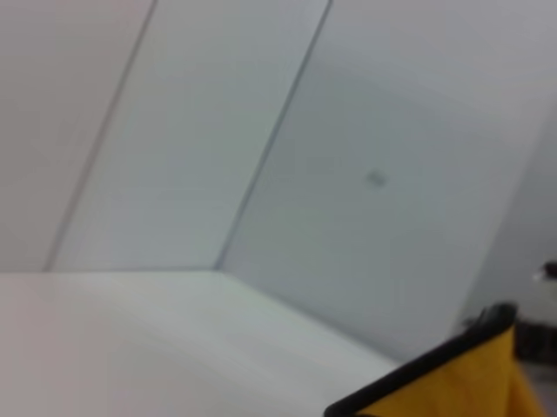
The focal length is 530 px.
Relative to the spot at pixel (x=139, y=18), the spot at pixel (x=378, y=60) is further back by 345 mm.
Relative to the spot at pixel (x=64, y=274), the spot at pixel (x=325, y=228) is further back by 298 mm.
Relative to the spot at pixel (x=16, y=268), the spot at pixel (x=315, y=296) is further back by 390 mm.
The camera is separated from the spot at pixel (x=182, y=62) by 713 mm.
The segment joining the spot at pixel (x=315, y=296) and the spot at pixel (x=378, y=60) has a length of 451 mm.
